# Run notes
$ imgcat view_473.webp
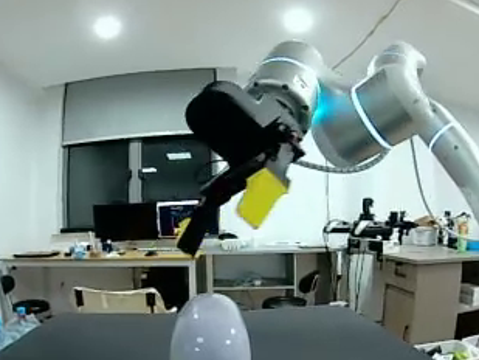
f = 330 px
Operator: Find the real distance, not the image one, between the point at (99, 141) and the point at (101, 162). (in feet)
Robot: Approx. 0.7 feet.
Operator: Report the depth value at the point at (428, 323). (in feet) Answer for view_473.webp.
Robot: Approx. 4.9 feet.
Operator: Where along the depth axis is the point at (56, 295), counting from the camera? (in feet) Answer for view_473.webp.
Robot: Approx. 8.0 feet.
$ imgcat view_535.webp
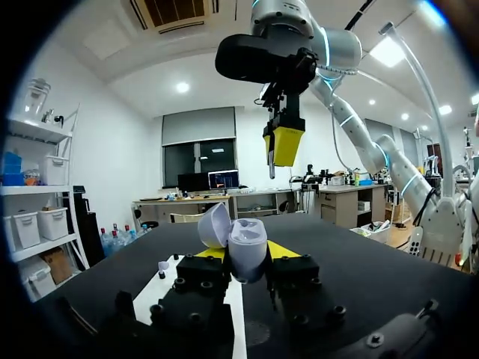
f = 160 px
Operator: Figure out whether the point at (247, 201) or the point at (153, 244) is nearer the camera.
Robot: The point at (153, 244).
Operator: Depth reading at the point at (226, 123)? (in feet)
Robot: Approx. 9.4 feet.
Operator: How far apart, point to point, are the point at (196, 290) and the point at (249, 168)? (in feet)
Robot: Approx. 8.9 feet.
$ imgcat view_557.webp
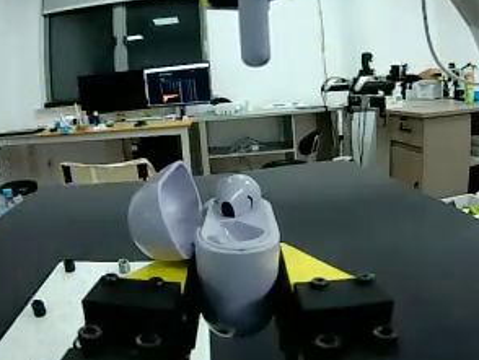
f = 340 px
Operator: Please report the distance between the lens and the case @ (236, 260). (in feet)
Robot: Approx. 0.3 feet.
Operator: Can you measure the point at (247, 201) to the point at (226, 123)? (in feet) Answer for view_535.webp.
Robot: Approx. 5.0 feet.
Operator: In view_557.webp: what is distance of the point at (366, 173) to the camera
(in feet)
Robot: Approx. 2.0 feet.
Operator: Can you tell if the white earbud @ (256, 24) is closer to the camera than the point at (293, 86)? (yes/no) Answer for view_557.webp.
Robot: Yes.
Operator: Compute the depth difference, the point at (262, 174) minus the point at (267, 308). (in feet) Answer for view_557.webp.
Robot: Approx. 1.9 feet.
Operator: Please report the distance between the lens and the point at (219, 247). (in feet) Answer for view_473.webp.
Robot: Approx. 7.8 feet.
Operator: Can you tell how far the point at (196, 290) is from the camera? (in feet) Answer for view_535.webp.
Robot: Approx. 0.2 feet.
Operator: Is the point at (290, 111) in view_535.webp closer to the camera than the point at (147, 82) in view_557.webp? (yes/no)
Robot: Yes.
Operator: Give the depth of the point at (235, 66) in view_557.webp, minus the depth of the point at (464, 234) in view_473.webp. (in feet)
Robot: 2.3 feet.
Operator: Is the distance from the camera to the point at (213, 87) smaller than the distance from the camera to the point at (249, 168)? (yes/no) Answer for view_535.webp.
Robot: Yes.
